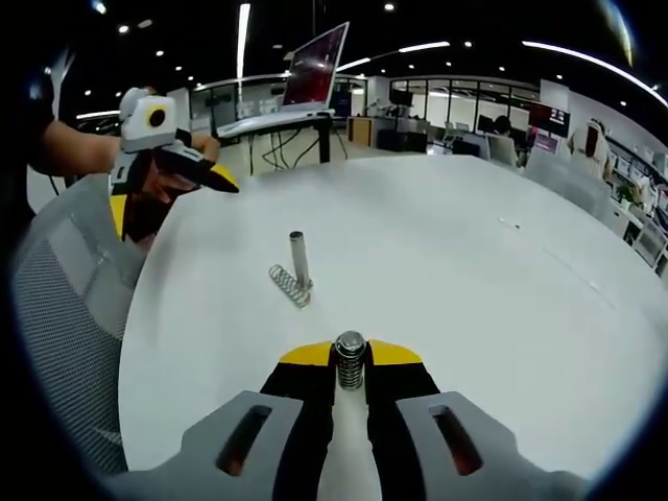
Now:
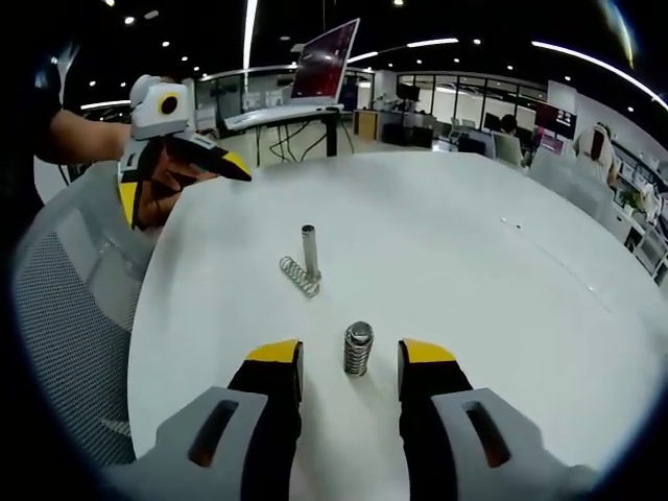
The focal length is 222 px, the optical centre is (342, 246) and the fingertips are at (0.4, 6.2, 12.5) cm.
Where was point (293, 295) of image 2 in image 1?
[284, 305]
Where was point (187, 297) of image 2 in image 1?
[177, 307]
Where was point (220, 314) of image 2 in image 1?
[211, 325]
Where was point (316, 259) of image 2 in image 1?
[306, 267]
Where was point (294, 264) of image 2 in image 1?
[284, 273]
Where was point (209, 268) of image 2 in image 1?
[200, 277]
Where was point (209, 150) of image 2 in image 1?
[197, 163]
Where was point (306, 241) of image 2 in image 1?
[295, 248]
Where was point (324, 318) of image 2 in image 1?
[315, 328]
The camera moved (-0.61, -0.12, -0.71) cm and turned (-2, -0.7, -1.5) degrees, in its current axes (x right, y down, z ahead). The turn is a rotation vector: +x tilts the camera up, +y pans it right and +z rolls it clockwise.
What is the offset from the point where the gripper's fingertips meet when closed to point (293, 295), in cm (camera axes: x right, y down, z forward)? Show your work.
Match in image 1: (284, 305)
Lens distortion: small
Corrected for the turn = (284, 305) rotated by (2, 0.7, 1.5) degrees = (286, 295)
Disparity in x = 286 − 293 = -7 px, too small to triangulate
Depth by eye ≈ 20.2 cm
Right of the camera ≈ -4.6 cm
Down from the camera ≈ 4.6 cm
From the fingertips = (right, down, depth) − fingertips = (-4.6, 4.6, 20.2) − (0.4, 6.2, 12.5) = (-5.0, -1.6, 7.7) cm
If I closed now, would that point be between the fingertips? no
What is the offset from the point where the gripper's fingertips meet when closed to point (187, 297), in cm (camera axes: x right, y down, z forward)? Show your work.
Match in image 1: (177, 307)
Lens distortion: too large to triangulate
Depth by eye ≈ 18.9 cm
Right of the camera ≈ -16.4 cm
Down from the camera ≈ 5.4 cm
From the fingertips = (right, down, depth) − fingertips = (-16.4, 5.4, 18.9) − (0.4, 6.2, 12.5) = (-16.8, -0.8, 6.4) cm
If I closed now, would that point be between the fingertips? no
